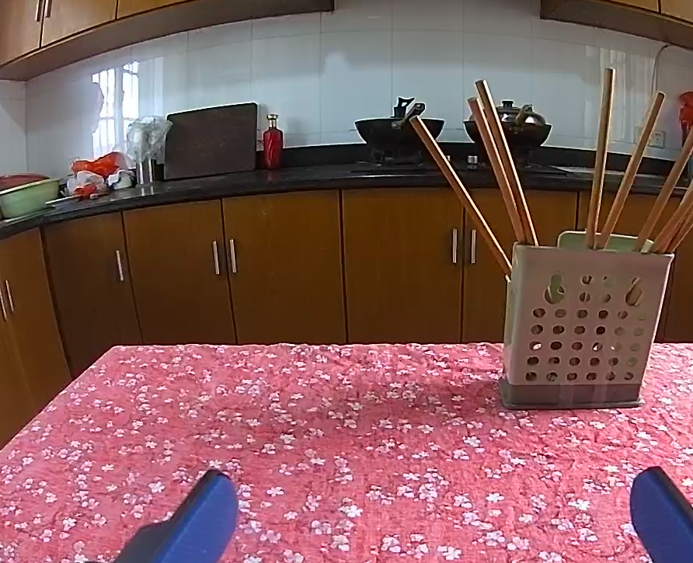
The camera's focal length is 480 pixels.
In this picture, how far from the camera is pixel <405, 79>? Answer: 1.86 m
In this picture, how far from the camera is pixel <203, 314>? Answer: 1.57 m
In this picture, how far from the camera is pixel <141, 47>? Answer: 1.89 m
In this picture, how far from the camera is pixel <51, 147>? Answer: 2.02 m
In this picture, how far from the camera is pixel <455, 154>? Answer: 1.62 m
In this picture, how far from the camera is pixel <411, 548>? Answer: 0.24 m
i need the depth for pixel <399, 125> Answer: 1.51 m
